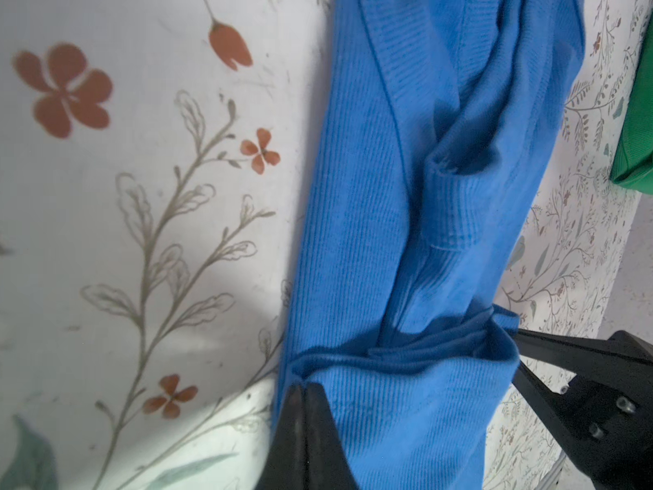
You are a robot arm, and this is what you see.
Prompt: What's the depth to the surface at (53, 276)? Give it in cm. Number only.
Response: 6

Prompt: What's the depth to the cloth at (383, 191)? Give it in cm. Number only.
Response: 10

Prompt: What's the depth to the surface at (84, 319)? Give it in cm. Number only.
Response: 6

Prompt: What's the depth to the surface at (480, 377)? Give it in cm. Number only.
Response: 14

